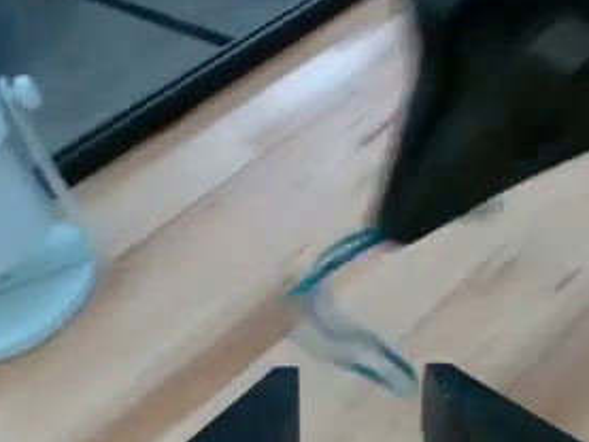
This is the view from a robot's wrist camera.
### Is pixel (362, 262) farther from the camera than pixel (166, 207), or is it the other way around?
pixel (166, 207)

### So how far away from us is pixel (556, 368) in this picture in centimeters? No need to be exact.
around 28 centimeters

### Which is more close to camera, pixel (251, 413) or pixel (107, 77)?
pixel (251, 413)

